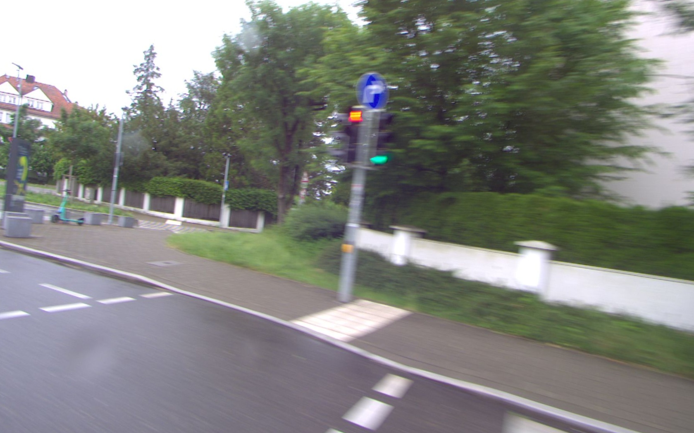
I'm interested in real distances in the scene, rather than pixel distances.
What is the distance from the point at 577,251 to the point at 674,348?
1899 millimetres

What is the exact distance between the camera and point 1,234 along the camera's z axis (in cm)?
960

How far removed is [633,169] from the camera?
12434 millimetres

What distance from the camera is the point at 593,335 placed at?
5989mm

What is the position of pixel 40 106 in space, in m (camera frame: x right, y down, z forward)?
(-53.16, -18.38, 68.49)

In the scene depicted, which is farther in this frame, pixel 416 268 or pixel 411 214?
pixel 411 214

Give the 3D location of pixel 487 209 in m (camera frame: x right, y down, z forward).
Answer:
(2.74, -0.14, 8.08)

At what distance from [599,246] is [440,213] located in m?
2.92

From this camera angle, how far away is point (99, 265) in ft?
24.6

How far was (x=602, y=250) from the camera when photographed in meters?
6.91

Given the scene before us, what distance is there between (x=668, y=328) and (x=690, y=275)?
0.91 metres

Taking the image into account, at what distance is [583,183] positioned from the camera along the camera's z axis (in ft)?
27.0

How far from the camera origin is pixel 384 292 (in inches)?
321

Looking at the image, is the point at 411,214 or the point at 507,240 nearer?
the point at 507,240

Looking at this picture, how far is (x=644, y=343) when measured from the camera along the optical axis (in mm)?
5844

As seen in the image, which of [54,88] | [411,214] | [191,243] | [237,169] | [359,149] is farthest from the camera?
[54,88]

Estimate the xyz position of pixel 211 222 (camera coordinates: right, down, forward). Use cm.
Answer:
(-960, 42, 2854)

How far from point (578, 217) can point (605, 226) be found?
0.42 metres

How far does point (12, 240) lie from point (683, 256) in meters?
13.0

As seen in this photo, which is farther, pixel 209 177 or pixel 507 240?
pixel 209 177

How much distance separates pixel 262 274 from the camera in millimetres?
8511

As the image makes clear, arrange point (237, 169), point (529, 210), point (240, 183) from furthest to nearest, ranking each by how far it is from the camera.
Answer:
point (237, 169)
point (240, 183)
point (529, 210)

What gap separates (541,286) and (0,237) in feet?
38.0
